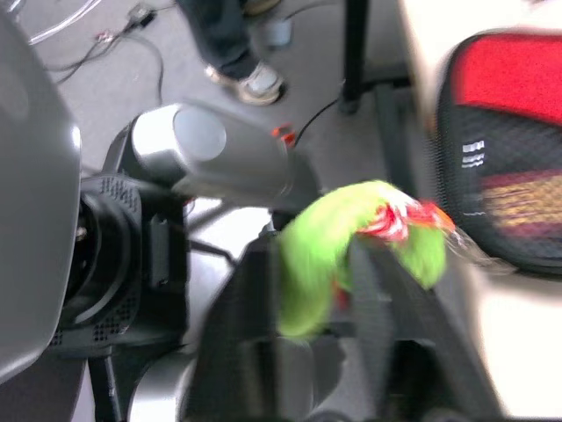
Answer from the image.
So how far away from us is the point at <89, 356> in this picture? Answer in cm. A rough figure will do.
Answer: Approximately 12cm.
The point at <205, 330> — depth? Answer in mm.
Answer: Approximately 68mm.
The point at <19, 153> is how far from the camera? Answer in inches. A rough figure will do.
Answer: Approximately 3in.
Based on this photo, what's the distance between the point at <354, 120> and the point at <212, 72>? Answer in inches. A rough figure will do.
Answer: Approximately 16in.
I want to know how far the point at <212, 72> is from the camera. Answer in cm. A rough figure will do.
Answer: Approximately 94cm.
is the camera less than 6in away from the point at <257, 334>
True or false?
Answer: True.
